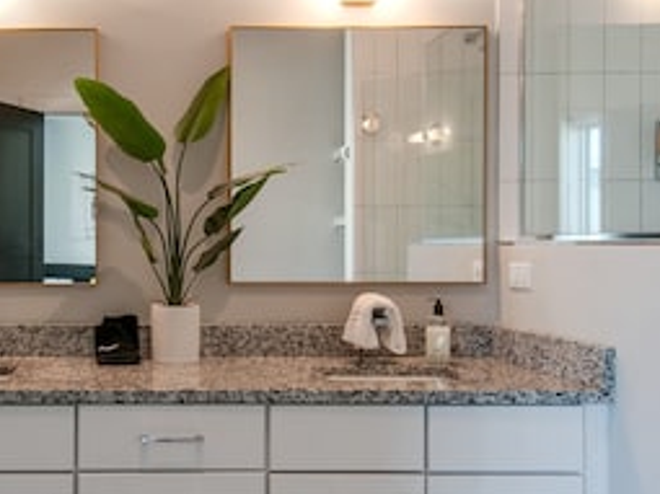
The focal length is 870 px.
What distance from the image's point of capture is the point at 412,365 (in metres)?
2.47

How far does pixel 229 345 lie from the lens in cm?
250

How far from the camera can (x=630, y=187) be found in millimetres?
1993

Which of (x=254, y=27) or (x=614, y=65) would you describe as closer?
(x=614, y=65)

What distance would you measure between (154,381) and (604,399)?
3.38 feet

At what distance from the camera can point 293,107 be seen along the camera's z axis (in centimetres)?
255

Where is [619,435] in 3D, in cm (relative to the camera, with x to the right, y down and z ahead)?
(64, 42, 197)

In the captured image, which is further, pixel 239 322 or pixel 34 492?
pixel 239 322

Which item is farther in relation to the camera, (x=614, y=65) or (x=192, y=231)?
(x=192, y=231)

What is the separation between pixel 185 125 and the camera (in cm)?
244

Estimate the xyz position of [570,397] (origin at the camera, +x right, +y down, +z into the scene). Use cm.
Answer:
(54, 34, 198)

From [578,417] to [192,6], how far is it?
5.10ft

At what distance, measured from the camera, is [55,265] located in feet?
8.14

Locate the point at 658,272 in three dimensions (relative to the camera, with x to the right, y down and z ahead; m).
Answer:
(0.66, 0.05, 1.80)

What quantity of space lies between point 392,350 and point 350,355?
18cm

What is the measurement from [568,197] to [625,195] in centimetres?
28

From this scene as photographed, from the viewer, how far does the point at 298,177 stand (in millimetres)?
2532

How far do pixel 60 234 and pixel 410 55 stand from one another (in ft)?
3.77

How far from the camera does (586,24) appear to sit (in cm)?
225

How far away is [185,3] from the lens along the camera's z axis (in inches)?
99.9

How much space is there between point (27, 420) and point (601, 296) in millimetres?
1329
